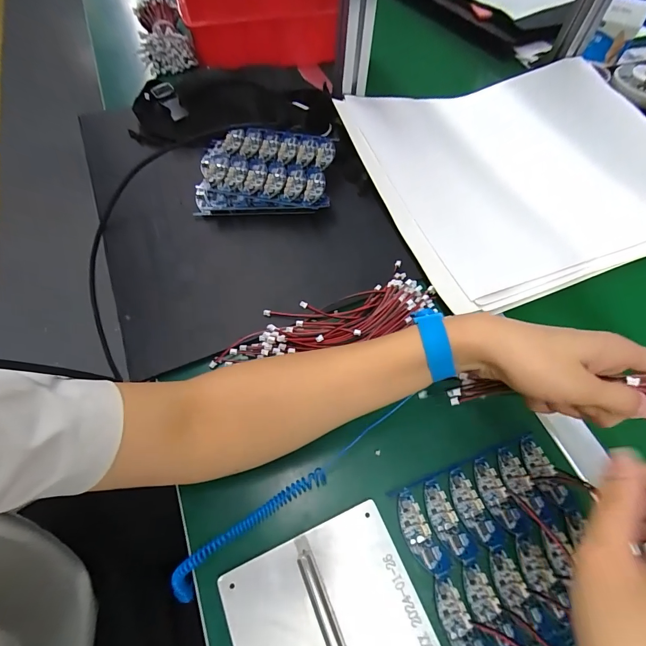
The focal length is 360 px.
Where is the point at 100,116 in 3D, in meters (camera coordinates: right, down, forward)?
(-0.370, -0.343, 0.612)

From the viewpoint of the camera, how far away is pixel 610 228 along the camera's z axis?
638mm

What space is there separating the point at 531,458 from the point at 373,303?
21.9 centimetres

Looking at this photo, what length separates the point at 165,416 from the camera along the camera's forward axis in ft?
0.919

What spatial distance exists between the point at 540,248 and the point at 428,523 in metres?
0.609

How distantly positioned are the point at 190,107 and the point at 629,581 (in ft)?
2.323

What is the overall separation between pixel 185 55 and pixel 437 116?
48.6 centimetres

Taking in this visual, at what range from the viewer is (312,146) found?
20.72 inches

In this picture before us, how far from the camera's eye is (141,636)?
1.261 ft

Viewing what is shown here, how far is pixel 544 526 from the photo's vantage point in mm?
314

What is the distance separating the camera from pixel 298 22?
0.653 m

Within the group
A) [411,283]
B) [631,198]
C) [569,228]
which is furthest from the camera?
[569,228]

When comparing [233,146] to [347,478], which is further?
[233,146]

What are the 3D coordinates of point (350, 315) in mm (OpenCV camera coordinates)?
(32, -8, 413)

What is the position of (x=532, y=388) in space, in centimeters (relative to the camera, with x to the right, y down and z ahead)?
(15.0, 4.7, 25.8)

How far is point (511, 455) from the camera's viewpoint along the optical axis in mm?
342

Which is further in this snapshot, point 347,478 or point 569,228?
point 569,228

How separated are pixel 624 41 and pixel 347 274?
30.12 inches

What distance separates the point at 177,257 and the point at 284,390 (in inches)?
10.76

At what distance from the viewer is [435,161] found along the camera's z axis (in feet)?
2.291

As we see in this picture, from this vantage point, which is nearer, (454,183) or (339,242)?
(339,242)

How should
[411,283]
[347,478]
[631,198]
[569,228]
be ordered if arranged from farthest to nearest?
[569,228], [631,198], [411,283], [347,478]

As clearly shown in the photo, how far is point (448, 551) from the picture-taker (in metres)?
0.304
